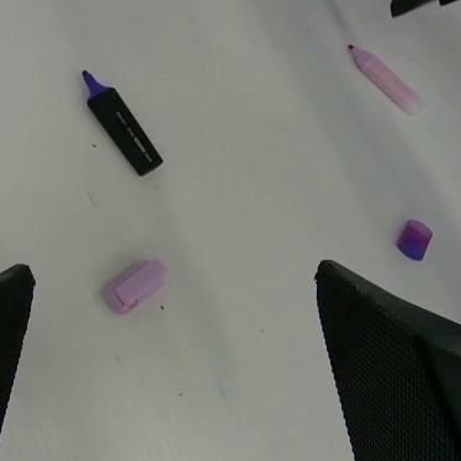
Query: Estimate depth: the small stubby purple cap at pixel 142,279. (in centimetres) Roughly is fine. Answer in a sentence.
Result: The distance from the camera to the small stubby purple cap at pixel 142,279 is 34 centimetres.
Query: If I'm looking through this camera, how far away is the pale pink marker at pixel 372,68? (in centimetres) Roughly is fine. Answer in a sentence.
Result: Measured from the camera, the pale pink marker at pixel 372,68 is 52 centimetres away.
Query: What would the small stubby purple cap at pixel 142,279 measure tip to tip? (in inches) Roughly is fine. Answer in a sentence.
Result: Measured end to end, the small stubby purple cap at pixel 142,279 is approximately 2 inches.
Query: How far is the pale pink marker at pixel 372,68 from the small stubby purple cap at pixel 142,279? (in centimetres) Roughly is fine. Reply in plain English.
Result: Straight-line distance, the pale pink marker at pixel 372,68 to the small stubby purple cap at pixel 142,279: 36 centimetres.
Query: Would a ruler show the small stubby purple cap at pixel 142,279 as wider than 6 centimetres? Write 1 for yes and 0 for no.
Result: 0
